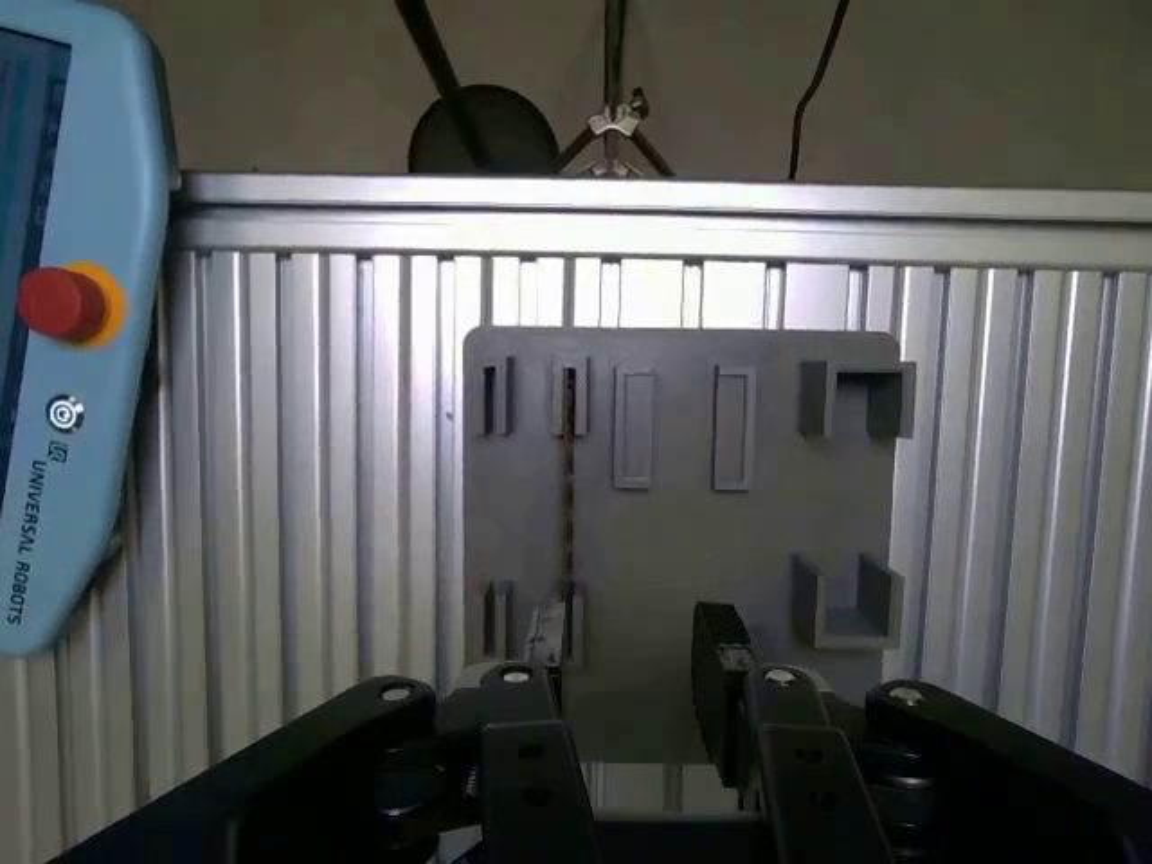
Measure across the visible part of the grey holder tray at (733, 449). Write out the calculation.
Physical size ≈ 21.3 cm
Edge pixels: (684, 760), (689, 332)
Size in the image = √((689 - 684)² + (760 - 332)²) = 428 px
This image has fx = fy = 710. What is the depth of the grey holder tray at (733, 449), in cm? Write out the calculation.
Distance = focal length × physical size / size in the image = 710 × 21.3 / 428 = 35.3 cm
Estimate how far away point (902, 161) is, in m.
1.067
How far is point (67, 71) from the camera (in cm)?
29.8
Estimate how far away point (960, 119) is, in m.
1.061
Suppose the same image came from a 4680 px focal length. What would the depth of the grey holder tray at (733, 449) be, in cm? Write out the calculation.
Distance = focal length × physical size / size in the image = 4680 × 21.3 / 428 = 232.9 cm
